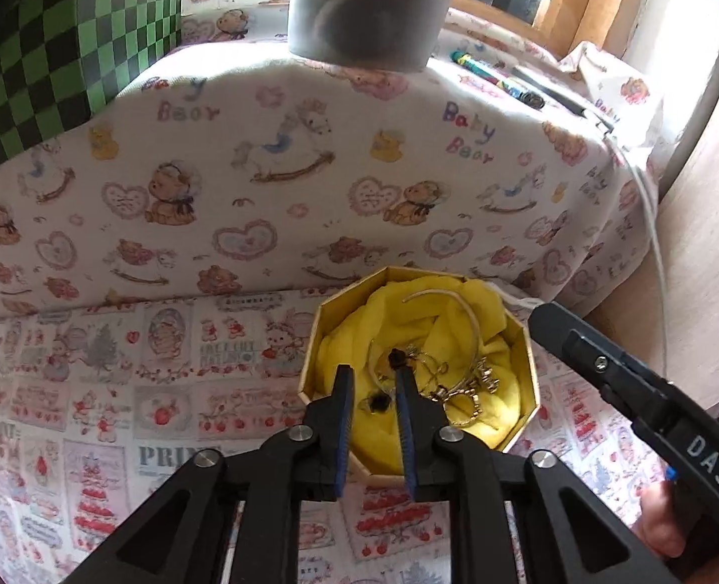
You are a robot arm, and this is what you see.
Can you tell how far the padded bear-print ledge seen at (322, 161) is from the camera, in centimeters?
13 cm

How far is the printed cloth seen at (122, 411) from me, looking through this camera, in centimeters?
13 cm

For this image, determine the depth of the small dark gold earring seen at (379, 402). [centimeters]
15 cm

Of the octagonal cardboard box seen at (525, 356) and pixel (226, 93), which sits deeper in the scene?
the octagonal cardboard box seen at (525, 356)

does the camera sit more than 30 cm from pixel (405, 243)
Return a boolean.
false

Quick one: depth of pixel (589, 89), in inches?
8 in

